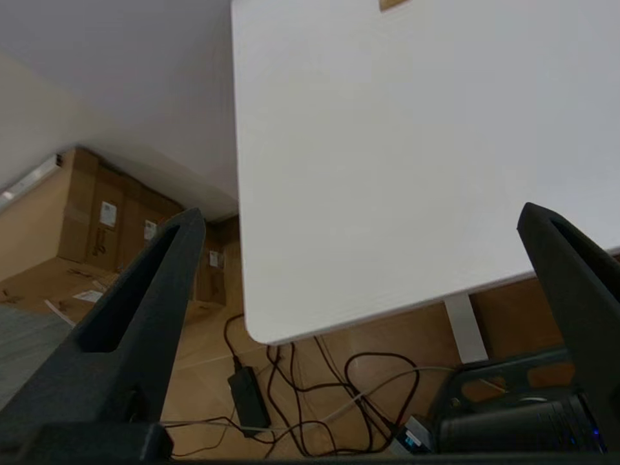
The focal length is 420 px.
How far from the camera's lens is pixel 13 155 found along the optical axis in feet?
3.644

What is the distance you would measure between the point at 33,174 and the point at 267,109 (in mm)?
856

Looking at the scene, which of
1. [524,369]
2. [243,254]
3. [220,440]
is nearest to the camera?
[524,369]

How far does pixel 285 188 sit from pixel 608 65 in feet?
1.123

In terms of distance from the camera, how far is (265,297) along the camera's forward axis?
45.6 centimetres

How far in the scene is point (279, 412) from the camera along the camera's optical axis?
121.9cm

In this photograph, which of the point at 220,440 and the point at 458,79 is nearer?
the point at 458,79

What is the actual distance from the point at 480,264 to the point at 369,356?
0.848 m

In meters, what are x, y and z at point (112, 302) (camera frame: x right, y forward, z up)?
(-0.040, 0.087, -0.014)

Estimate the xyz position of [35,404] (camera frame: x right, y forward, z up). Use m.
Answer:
(-0.043, 0.067, -0.027)

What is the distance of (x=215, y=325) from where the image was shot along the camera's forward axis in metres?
1.462

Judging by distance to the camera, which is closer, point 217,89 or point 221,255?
point 217,89

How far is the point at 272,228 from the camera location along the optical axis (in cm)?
48.7

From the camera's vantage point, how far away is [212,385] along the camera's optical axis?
1377 mm

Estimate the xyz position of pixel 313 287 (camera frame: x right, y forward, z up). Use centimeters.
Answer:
(0.4, 43.1, -5.7)

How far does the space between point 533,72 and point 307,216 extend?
269 millimetres

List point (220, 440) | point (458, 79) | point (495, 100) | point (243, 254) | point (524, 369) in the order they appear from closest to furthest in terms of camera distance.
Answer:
point (524, 369), point (495, 100), point (458, 79), point (243, 254), point (220, 440)

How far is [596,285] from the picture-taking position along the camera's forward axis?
83 millimetres

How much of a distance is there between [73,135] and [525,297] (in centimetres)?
118.0

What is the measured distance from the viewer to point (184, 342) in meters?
1.506

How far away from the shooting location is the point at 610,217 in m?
0.314

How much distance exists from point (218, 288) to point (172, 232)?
4.631 feet

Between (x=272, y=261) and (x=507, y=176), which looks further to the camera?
(x=272, y=261)
